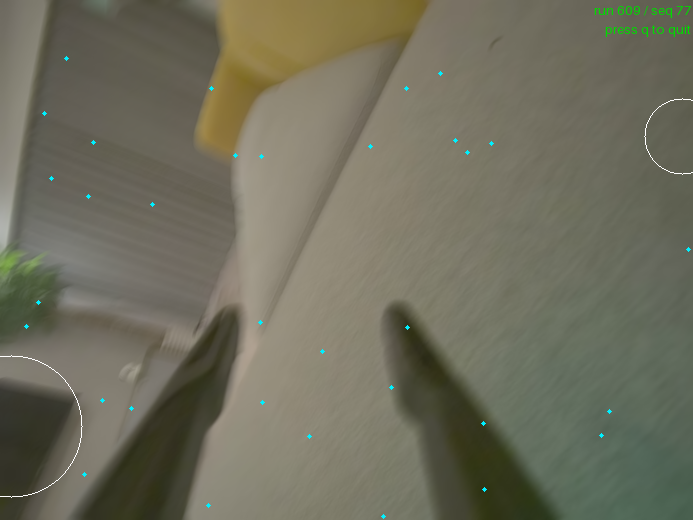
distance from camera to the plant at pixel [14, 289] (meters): 2.57
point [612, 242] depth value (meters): 0.13
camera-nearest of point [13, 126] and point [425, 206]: point [425, 206]
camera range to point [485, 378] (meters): 0.15
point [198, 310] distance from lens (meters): 4.00
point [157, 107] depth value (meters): 3.17
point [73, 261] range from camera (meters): 3.43
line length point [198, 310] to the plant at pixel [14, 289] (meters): 1.76
